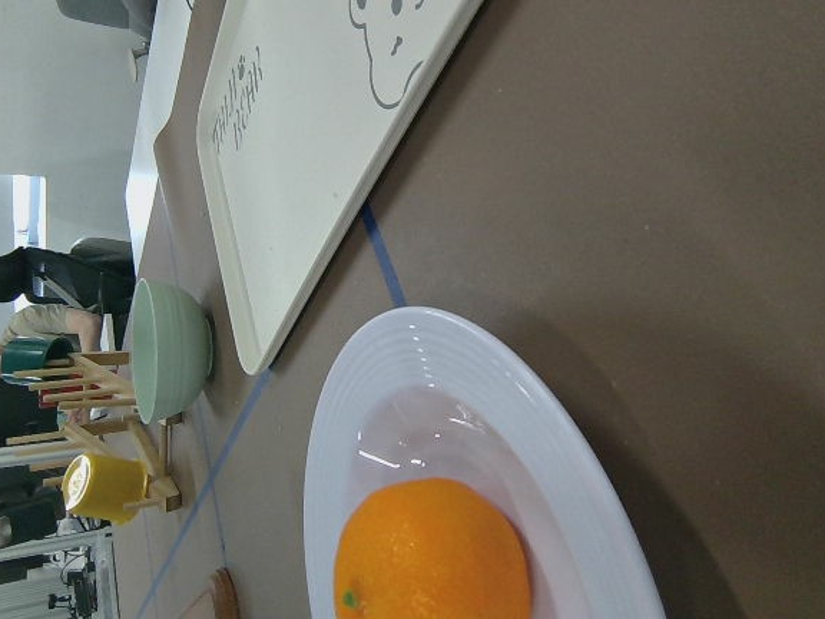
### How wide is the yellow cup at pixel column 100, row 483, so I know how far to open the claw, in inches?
3.6 in

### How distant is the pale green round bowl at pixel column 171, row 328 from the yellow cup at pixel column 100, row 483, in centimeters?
27.6 cm

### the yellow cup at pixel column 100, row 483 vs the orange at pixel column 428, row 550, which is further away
the yellow cup

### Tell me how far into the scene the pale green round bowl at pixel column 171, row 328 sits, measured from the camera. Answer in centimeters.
57.2 cm

